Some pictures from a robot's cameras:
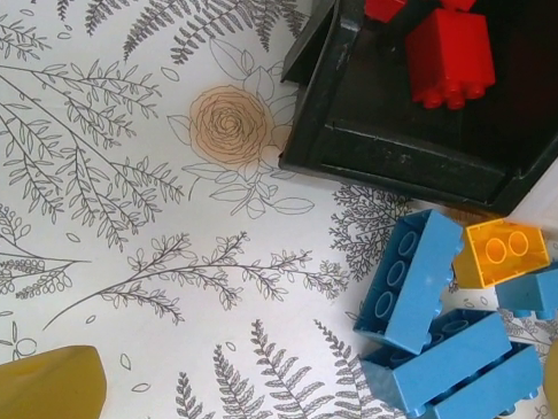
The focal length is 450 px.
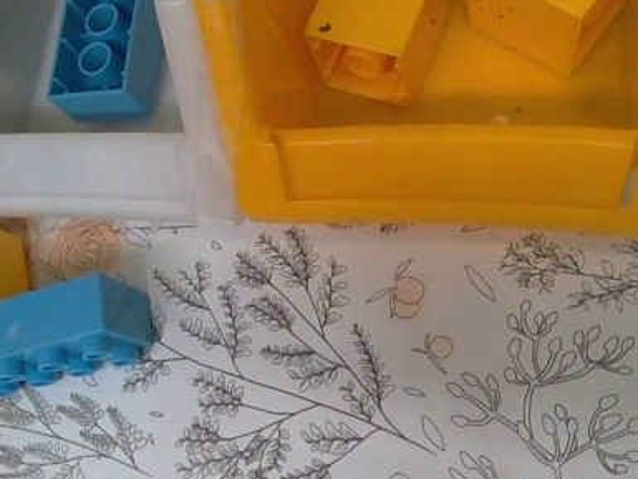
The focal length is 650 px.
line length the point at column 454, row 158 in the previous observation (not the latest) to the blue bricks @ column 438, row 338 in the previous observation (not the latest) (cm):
8.5
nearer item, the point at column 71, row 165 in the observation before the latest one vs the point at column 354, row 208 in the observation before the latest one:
point at column 71, row 165 in the observation before the latest one
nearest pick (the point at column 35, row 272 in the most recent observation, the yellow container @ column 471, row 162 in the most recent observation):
yellow container @ column 471, row 162 in the most recent observation
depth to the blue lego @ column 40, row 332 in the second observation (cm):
19.6
